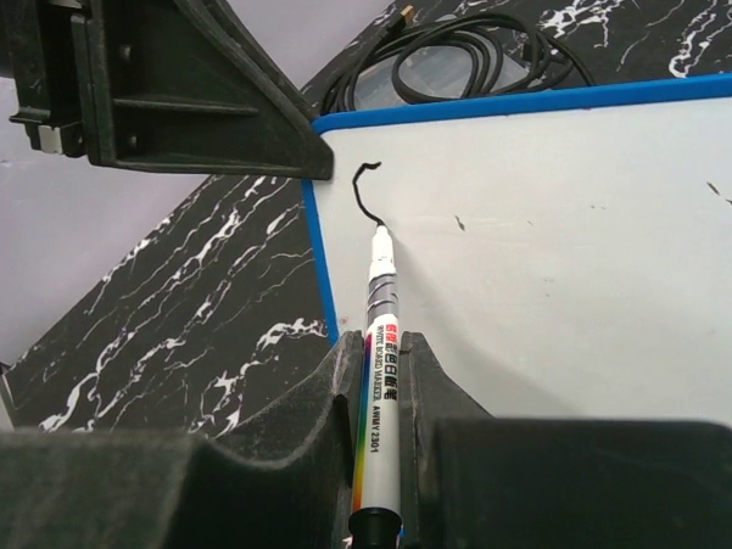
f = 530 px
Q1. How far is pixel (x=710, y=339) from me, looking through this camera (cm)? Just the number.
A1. 15.7

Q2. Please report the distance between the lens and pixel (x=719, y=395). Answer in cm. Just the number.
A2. 16.0

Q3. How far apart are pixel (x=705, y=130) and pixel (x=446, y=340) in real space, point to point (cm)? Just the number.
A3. 11.4

